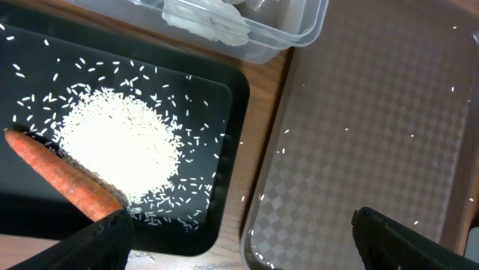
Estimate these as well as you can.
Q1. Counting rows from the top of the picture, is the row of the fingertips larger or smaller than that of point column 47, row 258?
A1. Smaller

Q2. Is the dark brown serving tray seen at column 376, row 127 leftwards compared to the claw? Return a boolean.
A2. False

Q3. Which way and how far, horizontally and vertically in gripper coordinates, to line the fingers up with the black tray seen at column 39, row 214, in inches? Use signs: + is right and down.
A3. (-7.7, 3.9)

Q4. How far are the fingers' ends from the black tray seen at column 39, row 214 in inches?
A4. 9.6

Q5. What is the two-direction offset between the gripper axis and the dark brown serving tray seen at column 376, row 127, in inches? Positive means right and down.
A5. (7.0, 2.3)

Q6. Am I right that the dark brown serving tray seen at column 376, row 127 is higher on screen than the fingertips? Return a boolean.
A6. True

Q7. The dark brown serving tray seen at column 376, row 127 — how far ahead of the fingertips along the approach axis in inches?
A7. 8.6

